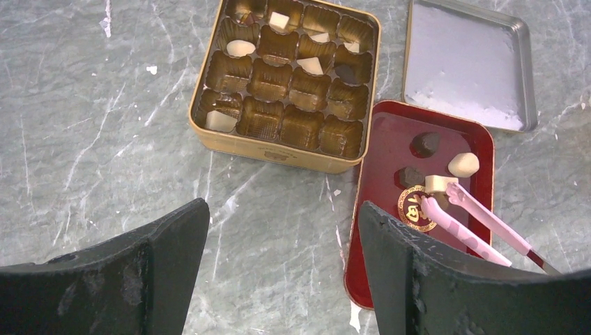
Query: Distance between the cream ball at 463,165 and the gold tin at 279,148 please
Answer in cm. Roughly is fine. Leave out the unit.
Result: 23
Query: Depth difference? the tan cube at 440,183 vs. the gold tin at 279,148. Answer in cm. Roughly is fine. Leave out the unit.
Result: 5
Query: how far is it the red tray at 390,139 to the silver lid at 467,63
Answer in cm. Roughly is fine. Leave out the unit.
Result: 17
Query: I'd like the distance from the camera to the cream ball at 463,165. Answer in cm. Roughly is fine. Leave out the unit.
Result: 36
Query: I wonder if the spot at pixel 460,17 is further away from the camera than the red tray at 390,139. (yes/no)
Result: yes
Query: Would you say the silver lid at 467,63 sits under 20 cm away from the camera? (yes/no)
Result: no
